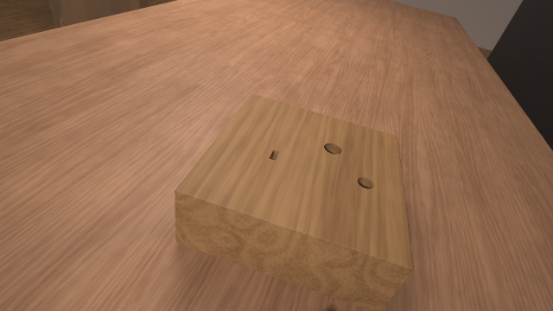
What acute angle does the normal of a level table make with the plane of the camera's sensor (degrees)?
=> 37 degrees
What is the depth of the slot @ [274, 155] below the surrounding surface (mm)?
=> 4 millimetres
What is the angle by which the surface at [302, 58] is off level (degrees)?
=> 0 degrees
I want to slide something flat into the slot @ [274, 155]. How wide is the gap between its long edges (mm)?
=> 5 millimetres
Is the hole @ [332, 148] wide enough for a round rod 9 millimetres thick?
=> yep
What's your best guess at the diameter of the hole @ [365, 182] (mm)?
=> 12 millimetres
